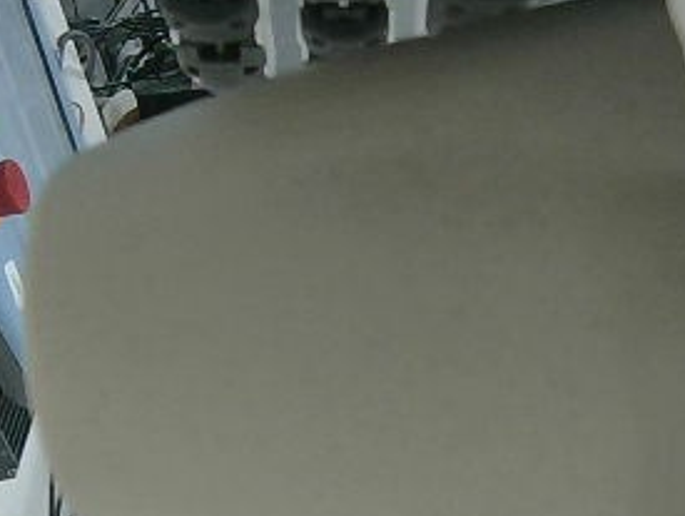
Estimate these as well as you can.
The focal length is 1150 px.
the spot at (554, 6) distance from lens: 4 inches
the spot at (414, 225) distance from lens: 4 inches
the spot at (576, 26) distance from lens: 4 inches
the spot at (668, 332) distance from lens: 4 inches
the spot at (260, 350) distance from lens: 4 inches
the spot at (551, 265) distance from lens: 4 inches
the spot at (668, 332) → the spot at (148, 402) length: 2 inches
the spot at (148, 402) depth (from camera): 5 inches
